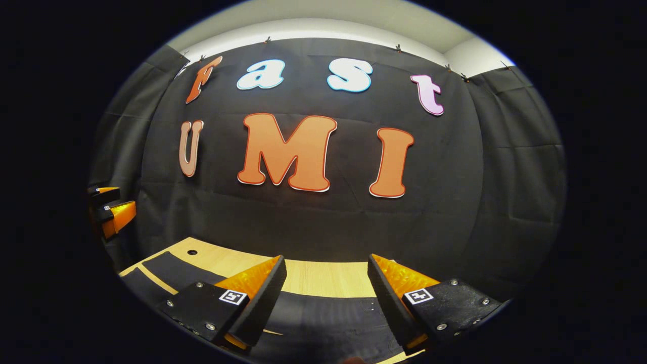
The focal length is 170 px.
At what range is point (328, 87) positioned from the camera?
20.92 inches

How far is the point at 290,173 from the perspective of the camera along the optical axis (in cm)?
55.7

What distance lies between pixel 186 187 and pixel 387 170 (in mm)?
927

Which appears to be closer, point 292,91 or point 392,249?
point 292,91

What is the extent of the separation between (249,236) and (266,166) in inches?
14.16

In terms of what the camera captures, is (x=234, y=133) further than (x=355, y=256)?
No

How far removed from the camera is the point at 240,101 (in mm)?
526

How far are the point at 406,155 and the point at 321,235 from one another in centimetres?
49.8

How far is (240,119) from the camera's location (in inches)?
20.98

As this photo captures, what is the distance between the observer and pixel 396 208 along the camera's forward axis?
2.011ft

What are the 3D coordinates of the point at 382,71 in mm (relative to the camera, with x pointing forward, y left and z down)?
(520, -261, -590)

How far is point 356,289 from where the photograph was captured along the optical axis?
447 mm

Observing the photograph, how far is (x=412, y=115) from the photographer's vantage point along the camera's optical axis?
0.550 meters

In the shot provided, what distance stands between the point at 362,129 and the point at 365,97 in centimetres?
16.5

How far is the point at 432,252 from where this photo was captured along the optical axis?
644 mm

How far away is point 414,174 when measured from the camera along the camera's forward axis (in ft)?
1.936

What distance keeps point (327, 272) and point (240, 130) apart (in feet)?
2.394

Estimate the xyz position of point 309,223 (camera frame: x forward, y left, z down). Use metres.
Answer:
(0.608, 0.061, 0.164)

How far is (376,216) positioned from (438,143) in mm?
469

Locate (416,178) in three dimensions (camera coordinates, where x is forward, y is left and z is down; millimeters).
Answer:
(594, -383, -34)

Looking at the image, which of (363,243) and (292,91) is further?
(363,243)
